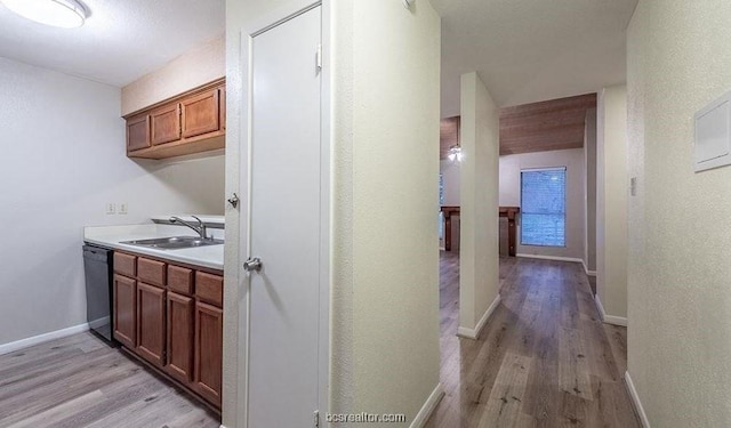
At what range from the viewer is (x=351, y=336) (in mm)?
1164

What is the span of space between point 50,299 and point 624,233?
209 inches

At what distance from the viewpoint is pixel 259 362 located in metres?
1.43

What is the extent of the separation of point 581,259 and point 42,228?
815 cm

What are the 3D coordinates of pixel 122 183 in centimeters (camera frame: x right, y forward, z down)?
(-244, 314, -31)

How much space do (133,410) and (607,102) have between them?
4.49 meters

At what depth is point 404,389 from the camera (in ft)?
4.97

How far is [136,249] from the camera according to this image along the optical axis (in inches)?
88.7

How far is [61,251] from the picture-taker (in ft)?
9.18

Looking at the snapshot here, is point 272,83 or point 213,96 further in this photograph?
point 213,96

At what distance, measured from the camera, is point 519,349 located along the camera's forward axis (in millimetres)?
2510

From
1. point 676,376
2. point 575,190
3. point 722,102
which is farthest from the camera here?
point 575,190

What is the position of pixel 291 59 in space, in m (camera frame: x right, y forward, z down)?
(-0.31, 1.31, -0.64)

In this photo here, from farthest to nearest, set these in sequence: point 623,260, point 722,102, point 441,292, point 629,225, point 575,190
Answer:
point 575,190
point 441,292
point 623,260
point 629,225
point 722,102

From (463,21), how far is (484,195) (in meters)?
1.60

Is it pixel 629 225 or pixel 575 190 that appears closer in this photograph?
pixel 629 225

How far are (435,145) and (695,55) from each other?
107 centimetres

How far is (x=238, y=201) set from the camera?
1.50m

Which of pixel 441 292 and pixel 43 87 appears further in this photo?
pixel 441 292

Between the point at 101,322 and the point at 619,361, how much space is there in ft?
13.7

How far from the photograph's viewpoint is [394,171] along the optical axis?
141cm

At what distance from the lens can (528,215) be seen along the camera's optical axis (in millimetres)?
7129

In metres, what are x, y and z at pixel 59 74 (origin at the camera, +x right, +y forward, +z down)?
(-2.70, 2.76, -1.23)
